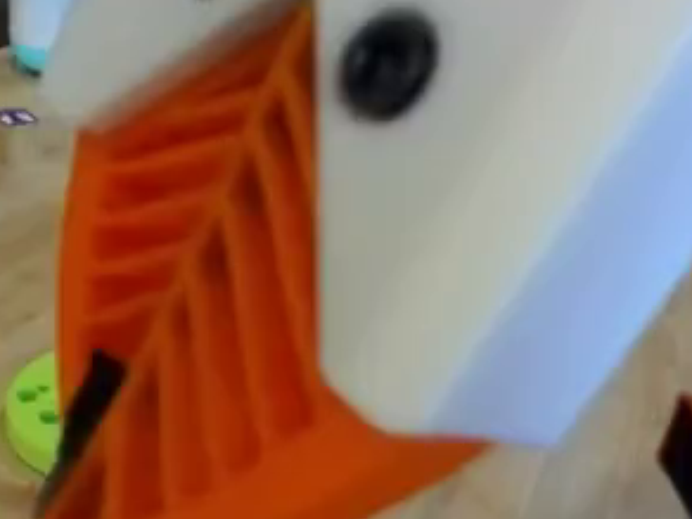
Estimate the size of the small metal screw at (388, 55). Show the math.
True span ≈ 1.2 cm
Edge pixels: (388, 13), (388, 119)
Apparent span = 119 - 13 = 106 px
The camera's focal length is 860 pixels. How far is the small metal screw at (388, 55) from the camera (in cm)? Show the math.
Depth = focal length × true span / apparent span = 860 × 1.2 / 106 = 9.7 cm
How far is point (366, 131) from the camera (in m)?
0.092
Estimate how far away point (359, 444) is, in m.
0.096
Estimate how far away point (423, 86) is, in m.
0.087
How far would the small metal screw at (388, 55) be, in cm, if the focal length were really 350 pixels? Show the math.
Depth = focal length × true span / apparent span = 350 × 1.2 / 106 = 4.0 cm
